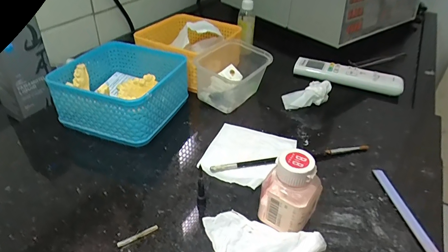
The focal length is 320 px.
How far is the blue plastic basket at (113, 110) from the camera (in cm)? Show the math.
Opposite edges: (50, 94), (188, 94)
True size across the view ≈ 17.9 cm
Size in pixels = 188 − 50 = 138 px
Depth = focal length × true size ÷ size in pixels = 320 × 17.9 ÷ 138 = 41.5 cm
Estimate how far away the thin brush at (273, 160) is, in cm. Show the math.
Opposite edges: (209, 170), (369, 147)
True size across the view ≈ 18.0 cm
Size in pixels = √((369 − 209)² + (170 − 147)²) = 162 px
Depth = focal length × true size ÷ size in pixels = 320 × 18.0 ÷ 162 = 35.6 cm
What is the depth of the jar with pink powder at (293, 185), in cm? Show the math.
Opposite edges: (291, 149), (291, 232)
True size across the view ≈ 7.0 cm
Size in pixels = 232 − 149 = 83 px
Depth = focal length × true size ÷ size in pixels = 320 × 7.0 ÷ 83 = 27.0 cm
